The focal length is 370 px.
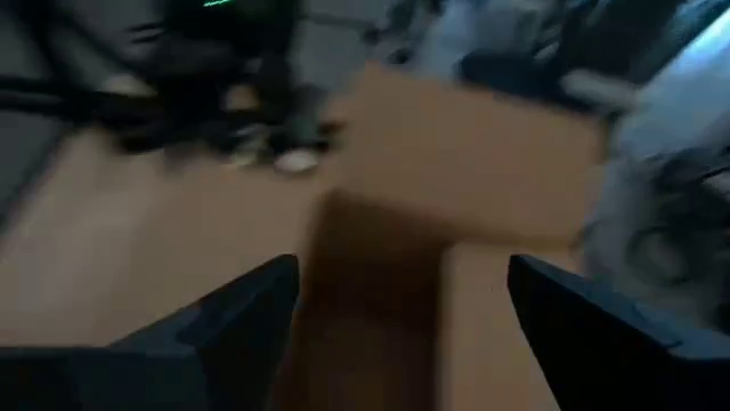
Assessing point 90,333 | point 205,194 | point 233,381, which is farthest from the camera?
point 205,194

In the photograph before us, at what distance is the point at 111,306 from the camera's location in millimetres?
512

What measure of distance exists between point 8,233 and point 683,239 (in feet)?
7.594

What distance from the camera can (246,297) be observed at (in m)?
0.075

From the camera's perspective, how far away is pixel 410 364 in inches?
21.28

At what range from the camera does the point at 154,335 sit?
0.197ft

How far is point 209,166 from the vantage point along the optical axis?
69.4 centimetres

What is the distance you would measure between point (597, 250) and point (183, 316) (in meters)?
1.876

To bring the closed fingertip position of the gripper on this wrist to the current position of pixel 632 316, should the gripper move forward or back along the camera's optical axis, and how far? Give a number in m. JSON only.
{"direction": "back", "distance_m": 0.040}

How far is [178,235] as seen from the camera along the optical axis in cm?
59.8

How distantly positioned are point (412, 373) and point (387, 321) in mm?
83

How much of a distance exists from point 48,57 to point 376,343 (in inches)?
26.93

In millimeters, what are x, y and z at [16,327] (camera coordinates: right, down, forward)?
(-452, 154, 474)

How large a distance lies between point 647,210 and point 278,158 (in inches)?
76.02

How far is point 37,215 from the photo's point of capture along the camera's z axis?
56.9 centimetres

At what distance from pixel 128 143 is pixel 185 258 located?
282mm

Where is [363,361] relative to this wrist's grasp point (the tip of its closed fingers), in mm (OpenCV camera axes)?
(-15, 203, 421)

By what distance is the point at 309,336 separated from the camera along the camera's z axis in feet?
1.760

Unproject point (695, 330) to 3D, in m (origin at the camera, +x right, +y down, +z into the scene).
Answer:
(0.058, 0.022, 0.065)

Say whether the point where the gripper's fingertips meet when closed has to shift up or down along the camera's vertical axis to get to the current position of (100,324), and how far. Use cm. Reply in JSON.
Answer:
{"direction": "down", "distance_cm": 14.0}

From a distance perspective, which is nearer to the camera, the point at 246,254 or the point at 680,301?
the point at 246,254

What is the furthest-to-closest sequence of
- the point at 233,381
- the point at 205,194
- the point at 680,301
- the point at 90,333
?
the point at 680,301 → the point at 205,194 → the point at 90,333 → the point at 233,381

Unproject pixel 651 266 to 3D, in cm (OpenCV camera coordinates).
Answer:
(126.0, 26.1, 161.5)

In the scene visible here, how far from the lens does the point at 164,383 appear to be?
0.048m

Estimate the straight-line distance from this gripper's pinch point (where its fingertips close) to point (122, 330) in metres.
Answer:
0.537

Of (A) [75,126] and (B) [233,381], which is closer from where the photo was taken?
(B) [233,381]

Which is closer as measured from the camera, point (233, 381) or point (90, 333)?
point (233, 381)
